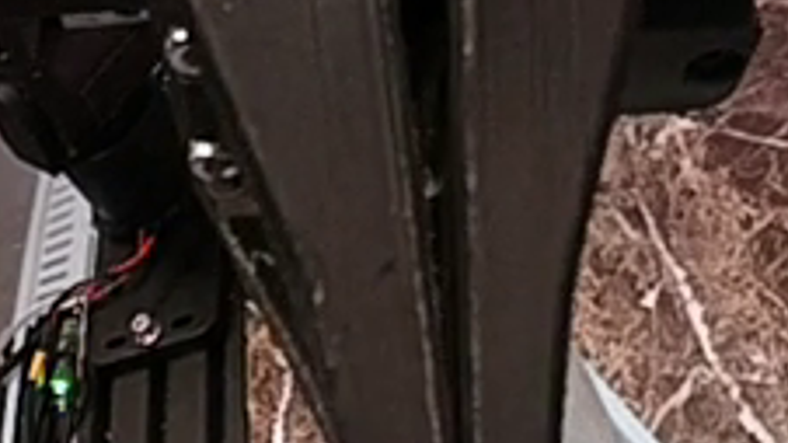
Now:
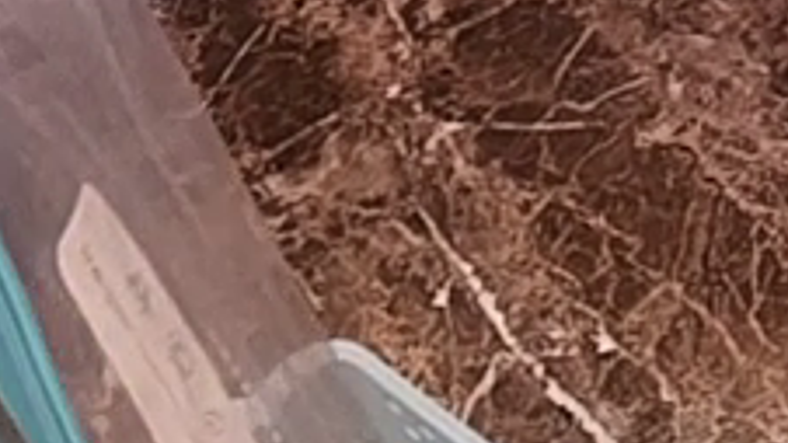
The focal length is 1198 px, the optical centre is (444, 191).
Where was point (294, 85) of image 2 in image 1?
hidden
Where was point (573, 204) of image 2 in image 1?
out of view
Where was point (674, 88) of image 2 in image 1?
out of view
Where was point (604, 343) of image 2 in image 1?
out of view
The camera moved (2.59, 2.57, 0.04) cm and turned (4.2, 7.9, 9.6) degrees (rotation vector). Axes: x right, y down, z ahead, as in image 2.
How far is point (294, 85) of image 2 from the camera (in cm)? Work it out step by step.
In image 1: hidden, so can't triangulate
Depth by eye ≈ 57.4 cm
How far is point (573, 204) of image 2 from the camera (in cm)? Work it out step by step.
In image 1: out of view, so can't triangulate
Depth by eye ≈ 46.6 cm
